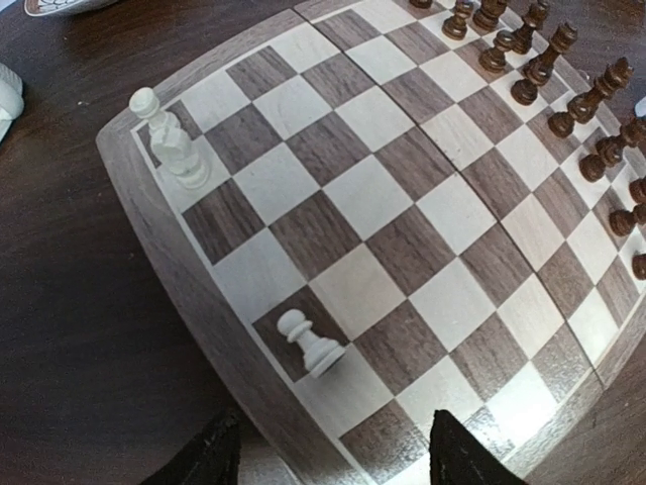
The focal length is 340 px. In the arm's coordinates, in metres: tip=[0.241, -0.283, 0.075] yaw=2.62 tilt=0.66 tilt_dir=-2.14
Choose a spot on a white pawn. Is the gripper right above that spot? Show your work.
White pawn: pixel (321, 351)
Where the gripper would land: (332, 402)
Gap right in the picture ≈ -0.005 m
Gap up in the picture ≈ 0.023 m
Picture right, in the arm's axes = (cos(yaw), sin(yaw)) = (cos(2.62), sin(2.62)) = (-0.867, 0.498)
Picture up, in the arm's axes = (-sin(yaw), cos(yaw)) = (-0.498, -0.867)
Move = gap right × picture right + gap up × picture up = -0.005 × (-0.867, 0.498) + 0.023 × (-0.498, -0.867) = (-0.007, -0.022) m
New position = tip + move = (0.241, -0.283) + (-0.007, -0.022) = (0.234, -0.305) m
Distance to move = √((-0.007)² + (-0.022)²) = 0.023 m
Lined up (within 0.02 m)? 0.023 ≥ 0.02, so no
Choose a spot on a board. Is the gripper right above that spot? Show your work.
Board: pixel (385, 197)
Where the gripper would land: (332, 402)
Gap right in the picture ≈ 0.023 m
Gap up in the picture ≈ 0.089 m
Picture right, in the arm's axes = (cos(yaw), sin(yaw)) = (cos(2.62), sin(2.62)) = (-0.867, 0.498)
Picture up, in the arm's axes = (-sin(yaw), cos(yaw)) = (-0.498, -0.867)
Move = gap right × picture right + gap up × picture up = 0.023 × (-0.867, 0.498) + 0.089 × (-0.498, -0.867) = (-0.064, -0.066) m
New position = tip + move = (0.241, -0.283) + (-0.064, -0.066) = (0.177, -0.349) m
Distance to move = √((-0.064)² + (-0.066)²) = 0.092 m
Lined up (within 0.02 m)? 0.092 ≥ 0.02, so no
